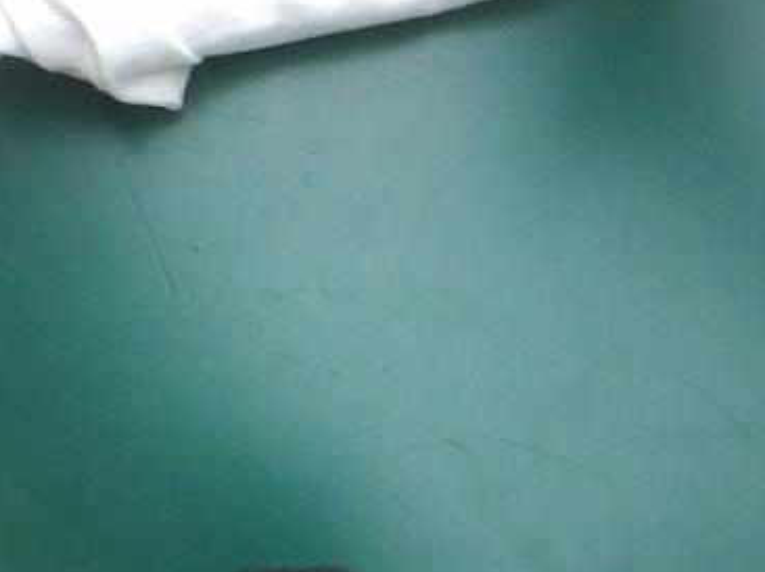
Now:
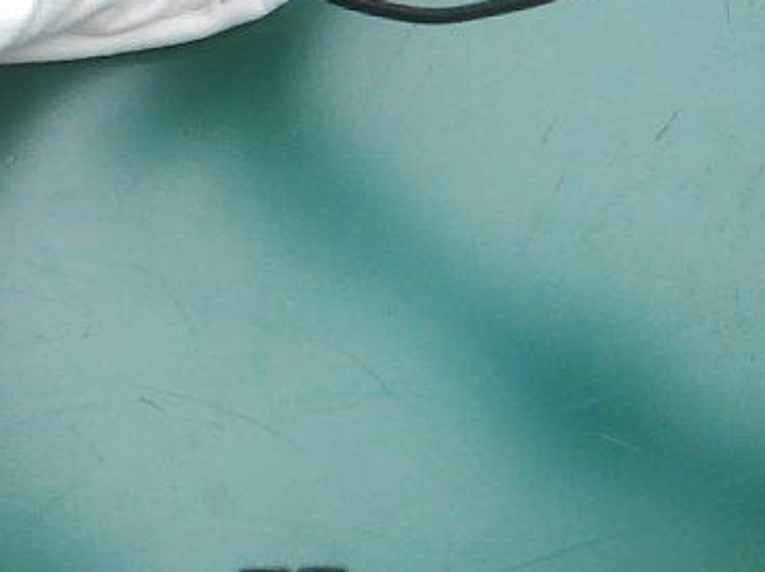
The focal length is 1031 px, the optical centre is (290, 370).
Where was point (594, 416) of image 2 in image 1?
out of view
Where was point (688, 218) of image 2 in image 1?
out of view
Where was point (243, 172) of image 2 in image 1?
[564, 171]
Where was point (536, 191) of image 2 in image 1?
out of view
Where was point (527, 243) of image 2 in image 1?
out of view
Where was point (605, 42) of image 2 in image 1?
out of view
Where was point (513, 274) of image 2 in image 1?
out of view
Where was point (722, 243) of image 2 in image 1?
out of view
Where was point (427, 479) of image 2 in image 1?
out of view
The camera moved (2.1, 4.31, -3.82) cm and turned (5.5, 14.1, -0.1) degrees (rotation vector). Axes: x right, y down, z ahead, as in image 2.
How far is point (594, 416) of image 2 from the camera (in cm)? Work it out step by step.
In image 1: out of view, so can't triangulate
Estimated depth ≈ 39.9 cm
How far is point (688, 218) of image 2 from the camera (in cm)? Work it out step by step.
In image 1: out of view, so can't triangulate
Estimated depth ≈ 42.5 cm
